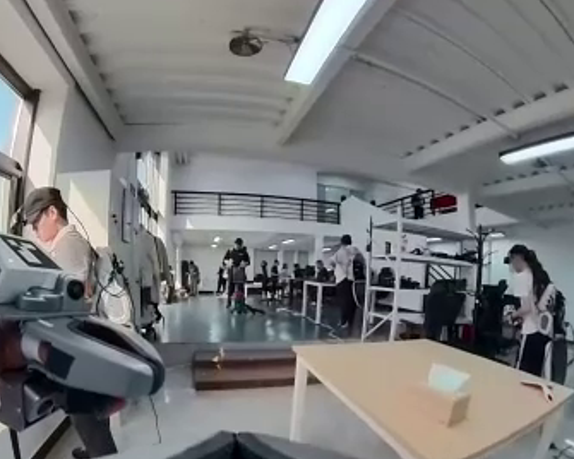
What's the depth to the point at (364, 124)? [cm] ~304.8 centimeters
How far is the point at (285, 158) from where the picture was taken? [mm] ~3299 millimeters
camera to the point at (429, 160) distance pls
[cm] ~340.7 centimeters
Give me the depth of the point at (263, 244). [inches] ~242.3 inches
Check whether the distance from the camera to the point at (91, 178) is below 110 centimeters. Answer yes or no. no
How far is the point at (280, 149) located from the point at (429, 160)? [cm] ~194.8 centimeters
